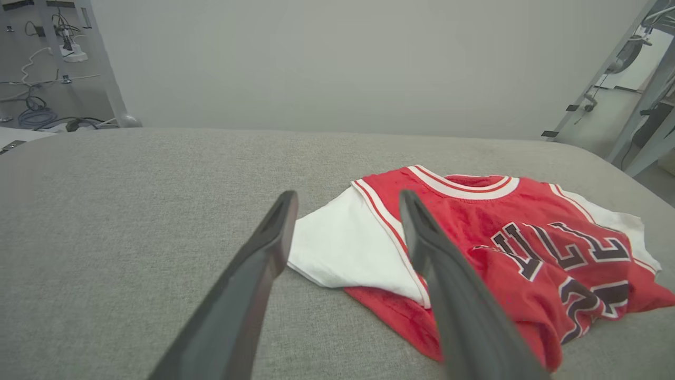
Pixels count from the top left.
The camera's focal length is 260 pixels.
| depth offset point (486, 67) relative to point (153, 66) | 10 centimetres |
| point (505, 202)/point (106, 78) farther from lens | point (106, 78) |
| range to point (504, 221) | 25 centimetres |
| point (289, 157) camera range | 34 centimetres |
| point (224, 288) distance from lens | 6 centimetres |
